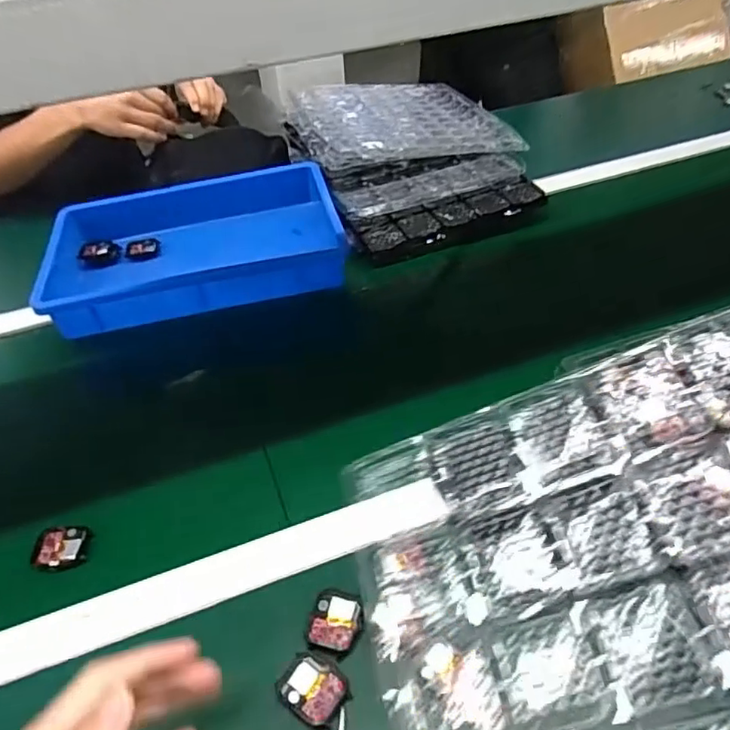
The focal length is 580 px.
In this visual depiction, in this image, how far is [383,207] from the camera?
80.7 centimetres

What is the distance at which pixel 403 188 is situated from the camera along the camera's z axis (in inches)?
32.95

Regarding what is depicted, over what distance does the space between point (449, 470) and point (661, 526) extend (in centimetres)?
11.8

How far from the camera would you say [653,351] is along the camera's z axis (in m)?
0.33

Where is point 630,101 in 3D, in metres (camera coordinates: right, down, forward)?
(0.571, -0.566, 1.253)

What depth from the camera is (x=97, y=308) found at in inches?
26.91

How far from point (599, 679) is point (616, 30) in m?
1.59

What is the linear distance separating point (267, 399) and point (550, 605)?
716mm

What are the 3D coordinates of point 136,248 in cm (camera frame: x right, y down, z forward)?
(-32.2, -16.4, 82.0)

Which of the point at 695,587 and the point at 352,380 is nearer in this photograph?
the point at 695,587

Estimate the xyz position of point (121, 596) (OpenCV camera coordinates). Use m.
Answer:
(-0.192, 0.182, 0.460)

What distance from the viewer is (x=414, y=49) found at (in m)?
1.65

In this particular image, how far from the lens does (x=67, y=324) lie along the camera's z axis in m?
0.68

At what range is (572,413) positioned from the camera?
0.34m

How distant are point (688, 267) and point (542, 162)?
0.46m

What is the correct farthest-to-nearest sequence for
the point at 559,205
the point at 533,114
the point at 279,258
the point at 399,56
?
the point at 399,56 → the point at 533,114 → the point at 559,205 → the point at 279,258

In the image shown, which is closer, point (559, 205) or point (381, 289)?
point (381, 289)

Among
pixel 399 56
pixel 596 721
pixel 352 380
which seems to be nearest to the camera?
pixel 596 721

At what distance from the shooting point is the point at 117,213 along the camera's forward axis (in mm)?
824

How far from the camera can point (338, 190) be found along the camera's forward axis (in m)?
0.85

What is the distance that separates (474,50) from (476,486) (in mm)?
1373

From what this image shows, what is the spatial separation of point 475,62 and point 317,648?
145.0 centimetres

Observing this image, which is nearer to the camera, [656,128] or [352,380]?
[352,380]
